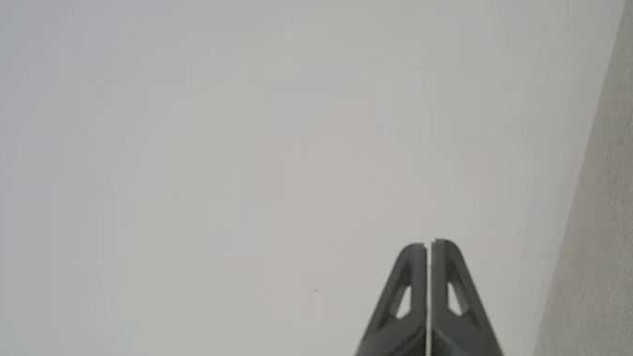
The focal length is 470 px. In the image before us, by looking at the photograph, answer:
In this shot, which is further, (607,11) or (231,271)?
(231,271)

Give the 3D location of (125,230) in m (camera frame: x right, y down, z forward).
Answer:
(-0.238, 0.069, 0.656)

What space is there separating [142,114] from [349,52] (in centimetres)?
24.8

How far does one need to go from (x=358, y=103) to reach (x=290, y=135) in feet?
0.293

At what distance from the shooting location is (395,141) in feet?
1.919

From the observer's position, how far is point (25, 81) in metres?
0.600

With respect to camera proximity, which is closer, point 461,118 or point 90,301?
point 461,118

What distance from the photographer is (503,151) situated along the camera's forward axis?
57.3 centimetres

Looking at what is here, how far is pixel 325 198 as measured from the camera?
0.599 metres

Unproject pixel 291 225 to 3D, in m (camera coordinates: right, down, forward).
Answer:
(-0.031, 0.060, 0.615)

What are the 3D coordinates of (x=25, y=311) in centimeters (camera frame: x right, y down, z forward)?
(-39.6, 18.6, 72.4)

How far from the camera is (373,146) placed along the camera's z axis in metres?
0.585

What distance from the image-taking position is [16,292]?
0.715 metres

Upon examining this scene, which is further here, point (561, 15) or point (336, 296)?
point (336, 296)

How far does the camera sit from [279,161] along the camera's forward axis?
58.9 centimetres

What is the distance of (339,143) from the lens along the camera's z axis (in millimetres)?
582

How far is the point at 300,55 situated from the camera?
0.553 meters

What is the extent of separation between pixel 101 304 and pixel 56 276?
0.221ft

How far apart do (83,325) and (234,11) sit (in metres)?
0.489

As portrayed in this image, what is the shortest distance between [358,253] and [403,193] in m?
0.103

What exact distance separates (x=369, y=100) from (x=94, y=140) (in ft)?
1.071
